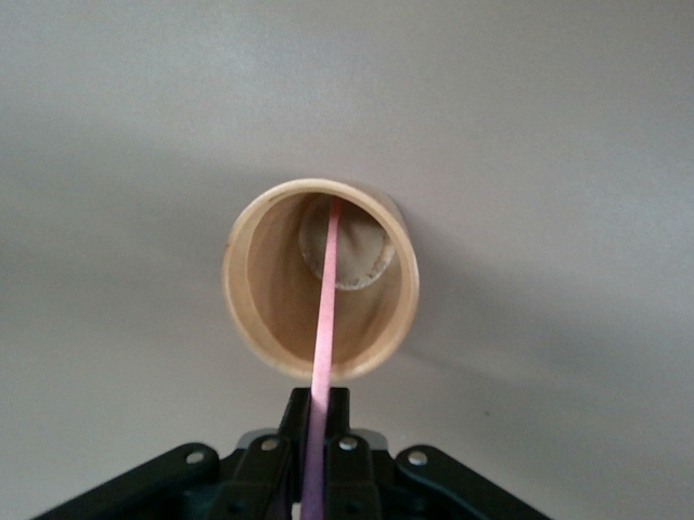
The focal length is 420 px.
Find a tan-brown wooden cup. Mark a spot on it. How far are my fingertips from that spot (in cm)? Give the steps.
Where the fingertips would meet: pixel (322, 414), depth ≈ 16.4 cm
Tan-brown wooden cup: pixel (271, 271), depth ≈ 22.2 cm
Ahead = object depth − fingertip depth = 22.2 − 16.4 = 5.8 cm
Right of the fingertips ≈ -3.0 cm
Down from the fingertips ≈ -5.5 cm
Distance = √(ahead² + right² + down²) = √(5.8² + (-3.0)² + (-5.5)²) = 8.5 cm
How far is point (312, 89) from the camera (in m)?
0.273
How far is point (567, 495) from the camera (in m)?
0.314
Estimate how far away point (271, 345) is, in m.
0.186
